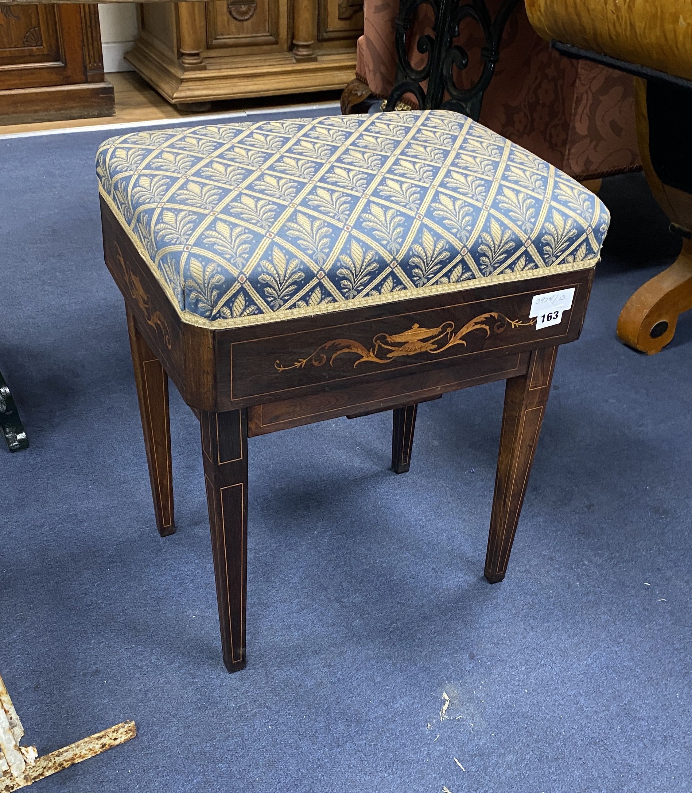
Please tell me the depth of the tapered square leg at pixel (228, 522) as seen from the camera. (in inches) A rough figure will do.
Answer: approximately 56 inches
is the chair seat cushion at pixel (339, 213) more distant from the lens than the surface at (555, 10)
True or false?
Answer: false
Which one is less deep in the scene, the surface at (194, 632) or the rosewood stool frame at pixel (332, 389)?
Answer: the rosewood stool frame at pixel (332, 389)
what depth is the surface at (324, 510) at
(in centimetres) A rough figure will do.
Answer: approximately 184 centimetres
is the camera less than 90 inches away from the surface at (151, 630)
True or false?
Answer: true
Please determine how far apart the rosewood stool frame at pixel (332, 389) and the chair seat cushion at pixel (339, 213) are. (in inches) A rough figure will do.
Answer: approximately 7 inches
